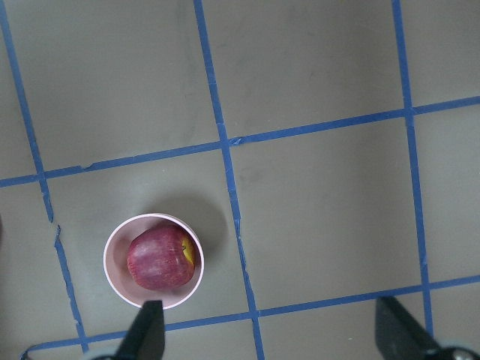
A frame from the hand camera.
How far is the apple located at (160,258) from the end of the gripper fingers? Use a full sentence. The straight-line distance between the gripper tips and the apple located at (160,258) is 26.2 centimetres.
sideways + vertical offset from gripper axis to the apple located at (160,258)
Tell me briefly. Move the gripper 10.6 centimetres left and 5.5 centimetres down.
